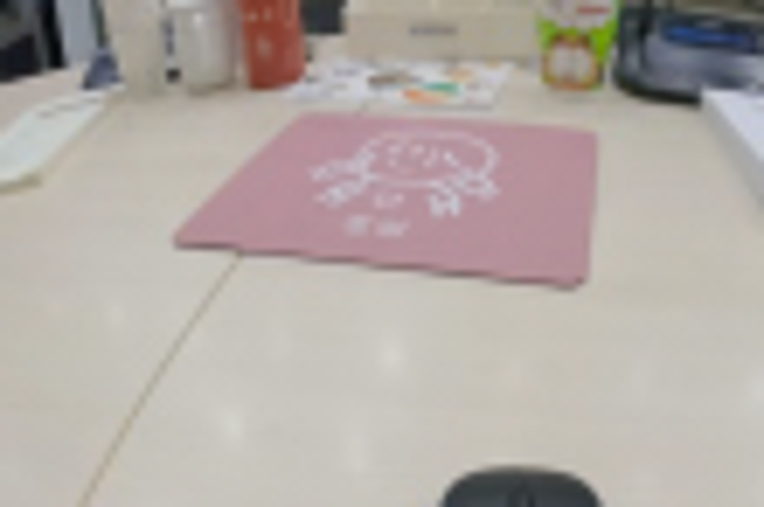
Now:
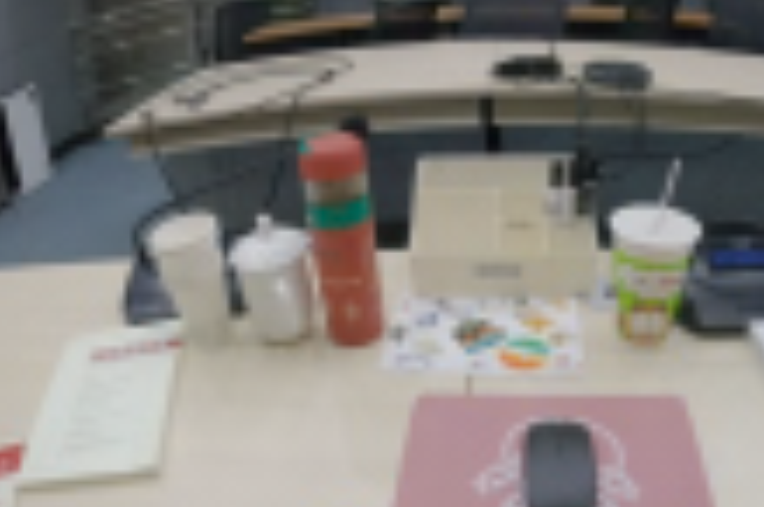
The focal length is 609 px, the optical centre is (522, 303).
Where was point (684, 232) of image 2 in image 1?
out of view
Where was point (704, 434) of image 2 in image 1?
[611, 163]
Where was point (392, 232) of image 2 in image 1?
hidden
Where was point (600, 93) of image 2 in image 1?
out of view
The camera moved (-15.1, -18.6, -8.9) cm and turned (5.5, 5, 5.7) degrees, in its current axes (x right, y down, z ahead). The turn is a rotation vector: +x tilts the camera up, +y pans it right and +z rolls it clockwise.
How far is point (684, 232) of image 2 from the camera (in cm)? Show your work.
In image 1: out of view, so can't triangulate
Depth: about 58.5 cm
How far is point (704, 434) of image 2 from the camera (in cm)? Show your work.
In image 1: (611, 163)
Lens distortion: too large to triangulate
Depth: about 53.8 cm
